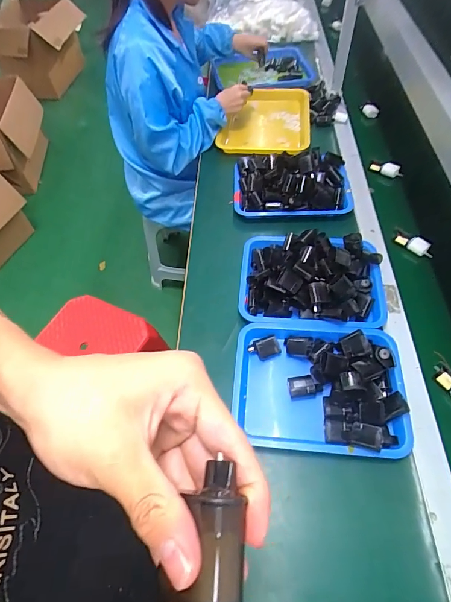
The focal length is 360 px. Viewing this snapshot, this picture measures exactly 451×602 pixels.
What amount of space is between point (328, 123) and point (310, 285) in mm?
672

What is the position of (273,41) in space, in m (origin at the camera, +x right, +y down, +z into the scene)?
(0.195, -1.056, 1.478)

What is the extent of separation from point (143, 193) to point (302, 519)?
104.1 centimetres

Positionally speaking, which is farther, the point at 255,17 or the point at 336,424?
the point at 255,17

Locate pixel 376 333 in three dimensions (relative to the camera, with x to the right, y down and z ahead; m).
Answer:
(0.279, 0.060, 0.672)

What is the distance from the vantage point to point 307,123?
1.107 m

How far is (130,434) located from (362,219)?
1.126m

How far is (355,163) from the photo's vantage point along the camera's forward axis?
1.046 m

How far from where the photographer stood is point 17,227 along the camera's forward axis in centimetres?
186.0

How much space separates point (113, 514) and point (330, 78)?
1.383 meters

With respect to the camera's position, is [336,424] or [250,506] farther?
[336,424]

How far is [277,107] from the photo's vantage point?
1.183 m

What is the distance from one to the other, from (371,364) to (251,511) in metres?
0.534

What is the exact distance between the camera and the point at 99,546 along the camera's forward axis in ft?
0.993

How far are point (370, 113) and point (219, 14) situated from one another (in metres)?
0.873

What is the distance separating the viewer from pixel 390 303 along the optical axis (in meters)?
0.741

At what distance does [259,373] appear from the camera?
670 millimetres

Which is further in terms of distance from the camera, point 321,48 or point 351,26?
point 321,48

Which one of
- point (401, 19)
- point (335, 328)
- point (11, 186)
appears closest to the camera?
point (335, 328)

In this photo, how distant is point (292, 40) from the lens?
1.447 m

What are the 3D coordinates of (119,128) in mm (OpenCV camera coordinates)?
(-319, -517, 1090)

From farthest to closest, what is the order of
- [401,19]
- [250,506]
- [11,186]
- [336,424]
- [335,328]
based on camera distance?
[11,186] > [401,19] > [335,328] > [336,424] > [250,506]

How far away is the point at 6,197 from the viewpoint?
1763 mm
